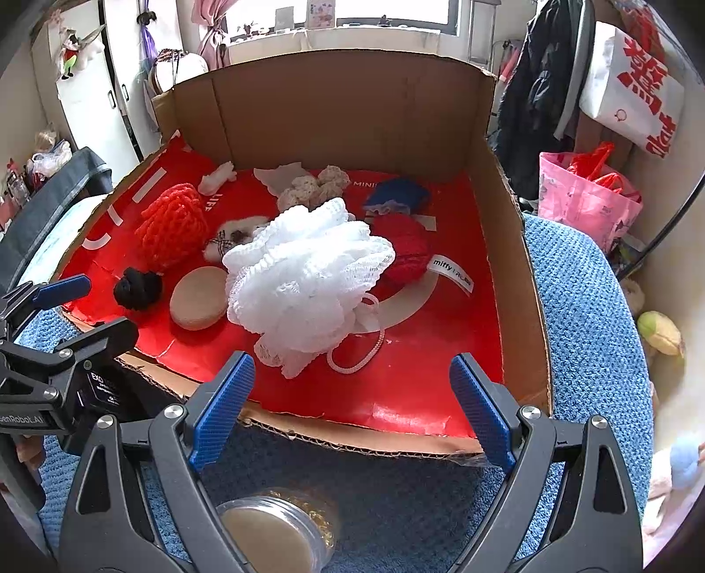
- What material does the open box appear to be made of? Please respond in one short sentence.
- The open box appears to be made of corrugated cardboard.
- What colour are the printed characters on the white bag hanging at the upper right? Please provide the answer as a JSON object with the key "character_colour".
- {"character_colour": "red"}
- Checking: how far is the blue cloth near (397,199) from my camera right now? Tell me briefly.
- In camera coordinates, the blue cloth near (397,199) has a depth of 225 mm.
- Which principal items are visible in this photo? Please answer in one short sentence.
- An open box holding a white mesh bath puff and several small soft items rests on a blue textured cloth, with black and blue gripper jaws in front and bags and a dark jacket in the background.
